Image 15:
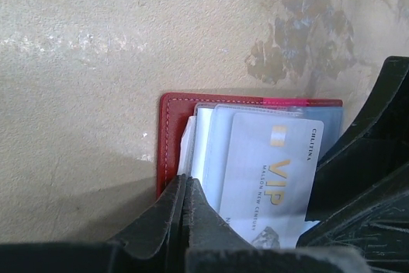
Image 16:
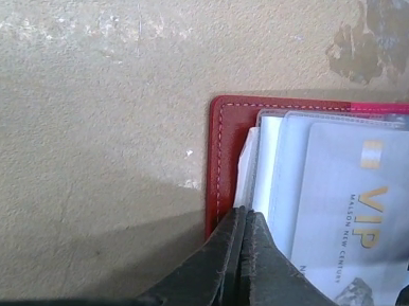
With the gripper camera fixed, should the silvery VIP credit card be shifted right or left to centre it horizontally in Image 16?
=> Left.
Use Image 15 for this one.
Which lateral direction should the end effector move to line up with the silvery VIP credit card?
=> Right.
